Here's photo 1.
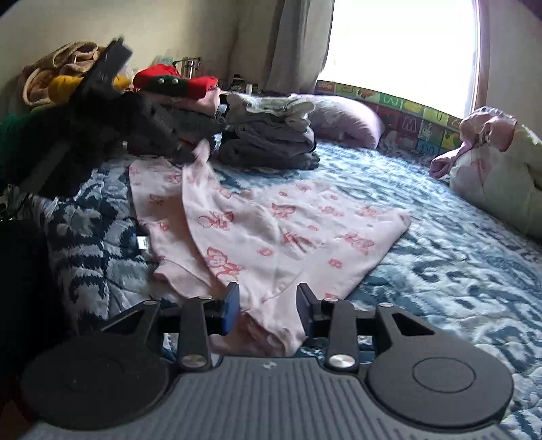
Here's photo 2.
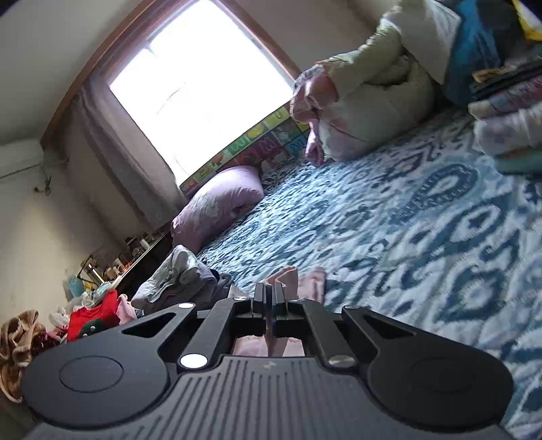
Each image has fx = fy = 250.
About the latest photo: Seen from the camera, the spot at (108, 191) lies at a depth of 1971 mm.
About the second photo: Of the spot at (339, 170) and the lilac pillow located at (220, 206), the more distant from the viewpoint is the lilac pillow located at (220, 206).
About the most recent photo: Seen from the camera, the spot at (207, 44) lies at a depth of 1591 mm.
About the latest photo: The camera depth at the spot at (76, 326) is 516 mm.
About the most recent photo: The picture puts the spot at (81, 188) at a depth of 2017 mm.
